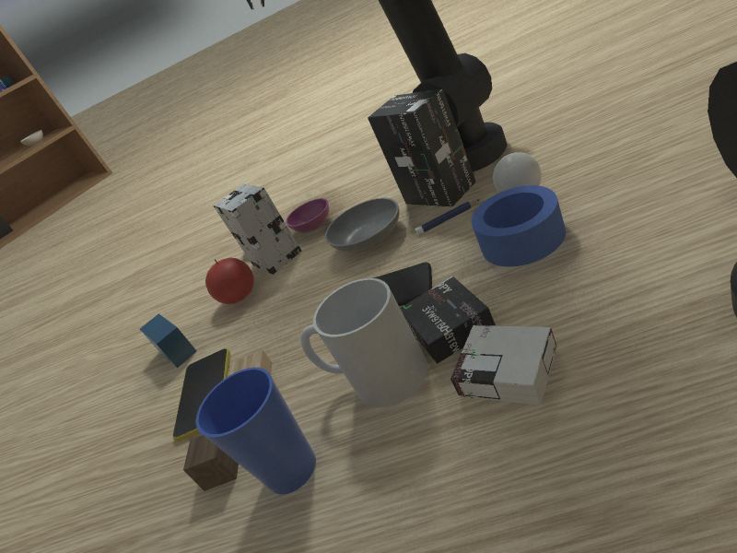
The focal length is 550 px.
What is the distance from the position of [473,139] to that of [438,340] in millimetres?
447

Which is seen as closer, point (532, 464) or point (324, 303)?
point (532, 464)

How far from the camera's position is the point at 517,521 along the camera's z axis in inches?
16.90

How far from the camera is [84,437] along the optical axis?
77.8cm

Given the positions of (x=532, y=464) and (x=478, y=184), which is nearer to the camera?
(x=532, y=464)

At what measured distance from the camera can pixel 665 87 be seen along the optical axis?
0.87 meters

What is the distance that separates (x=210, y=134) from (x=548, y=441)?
1.81 metres

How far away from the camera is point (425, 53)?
2.753ft

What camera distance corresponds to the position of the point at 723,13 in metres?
0.99

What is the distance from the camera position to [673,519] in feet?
1.26

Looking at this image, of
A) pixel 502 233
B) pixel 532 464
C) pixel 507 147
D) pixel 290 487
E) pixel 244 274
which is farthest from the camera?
pixel 507 147

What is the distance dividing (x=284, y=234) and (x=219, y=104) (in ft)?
5.53

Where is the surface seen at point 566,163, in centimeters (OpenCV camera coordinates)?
(29.4, -16.8, 81.3)

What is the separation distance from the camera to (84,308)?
1168 mm

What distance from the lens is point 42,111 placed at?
218.4cm

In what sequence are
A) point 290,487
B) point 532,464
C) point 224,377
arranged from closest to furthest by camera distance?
point 532,464 < point 290,487 < point 224,377

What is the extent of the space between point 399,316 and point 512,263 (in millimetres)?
196

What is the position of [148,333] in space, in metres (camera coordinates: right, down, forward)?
(-0.334, 0.086, 0.830)

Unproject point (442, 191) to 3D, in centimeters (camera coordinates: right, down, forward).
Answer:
(11.4, -13.1, 84.2)

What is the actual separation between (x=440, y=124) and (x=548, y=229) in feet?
0.83

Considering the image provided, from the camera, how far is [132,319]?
1.02 meters

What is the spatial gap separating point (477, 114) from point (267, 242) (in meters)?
0.41

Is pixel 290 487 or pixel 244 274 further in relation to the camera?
pixel 244 274
